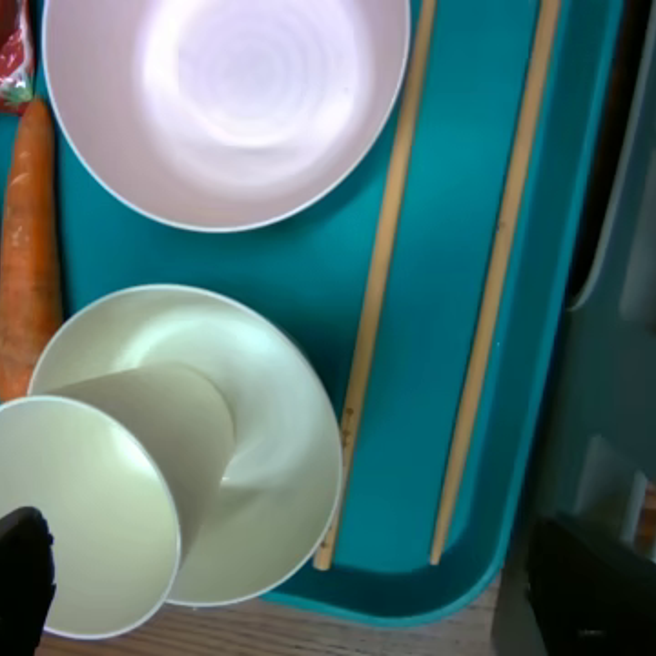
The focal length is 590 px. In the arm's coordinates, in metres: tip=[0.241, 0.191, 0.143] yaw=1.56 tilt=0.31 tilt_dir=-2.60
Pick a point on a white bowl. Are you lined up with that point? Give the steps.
White bowl: pixel (225, 97)
Going straight down, the gripper lands at: (352, 355)
Offset right in the image ≈ -0.051 m
Offset up in the image ≈ 0.099 m
Image right, in the arm's axes = (cos(yaw), sin(yaw)) = (cos(1.56), sin(1.56)) = (0.011, 1.000)
Image up, in the arm's axes = (-sin(yaw), cos(yaw)) = (-1.000, 0.011)
Move = offset right · image right + offset up · image up = -0.051 · (0.011, 1.000) + 0.099 · (-1.000, 0.011) = (-0.100, -0.050) m
New position = tip + move = (0.241, 0.191) + (-0.100, -0.050) = (0.141, 0.141) m
Distance to move = √((-0.100)² + (-0.050)²) = 0.112 m
Lined up (within 0.02 m)? 0.112 ≥ 0.02, so no
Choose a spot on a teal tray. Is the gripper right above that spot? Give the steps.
Teal tray: pixel (292, 265)
Going straight down, the gripper lands at: (352, 355)
Offset right in the image ≈ -0.024 m
Offset up in the image ≈ 0.035 m
Image right, in the arm's axes = (cos(yaw), sin(yaw)) = (cos(1.56), sin(1.56)) = (0.011, 1.000)
Image up, in the arm's axes = (-sin(yaw), cos(yaw)) = (-1.000, 0.011)
Move = offset right · image right + offset up · image up = -0.024 · (0.011, 1.000) + 0.035 · (-1.000, 0.011) = (-0.035, -0.024) m
New position = tip + move = (0.241, 0.191) + (-0.035, -0.024) = (0.206, 0.167) m
Distance to move = √((-0.035)² + (-0.024)²) = 0.042 m
Lined up (within 0.02 m)? 0.042 ≥ 0.02, so no
